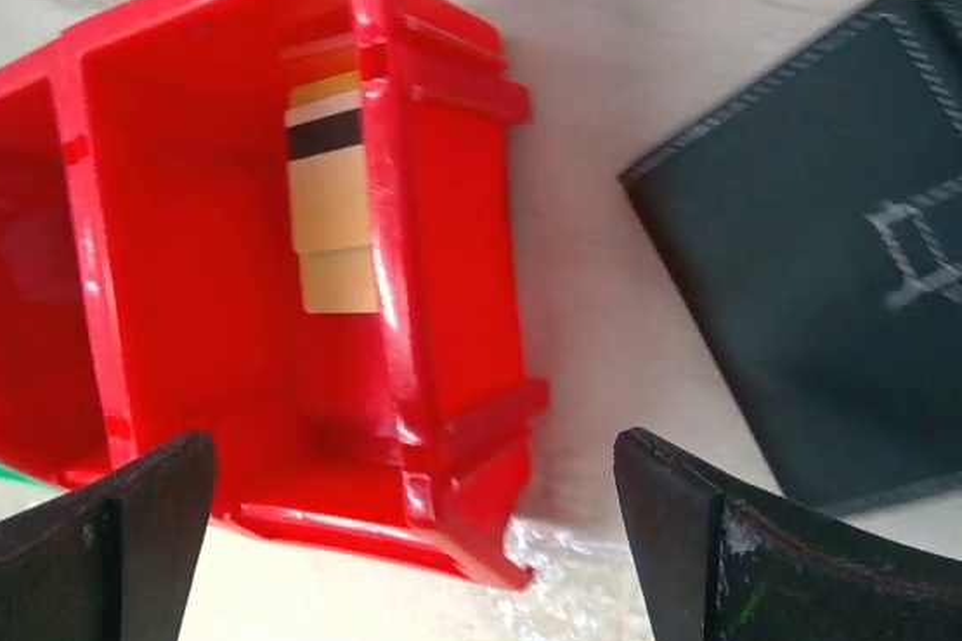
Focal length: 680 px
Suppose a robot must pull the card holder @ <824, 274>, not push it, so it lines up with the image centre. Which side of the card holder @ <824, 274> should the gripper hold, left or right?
left
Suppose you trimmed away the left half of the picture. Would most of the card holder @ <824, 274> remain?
yes
